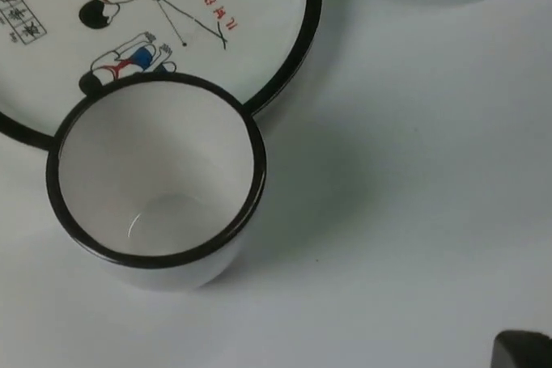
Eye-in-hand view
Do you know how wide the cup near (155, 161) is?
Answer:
7.6 cm
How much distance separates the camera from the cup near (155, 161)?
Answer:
30.5 cm
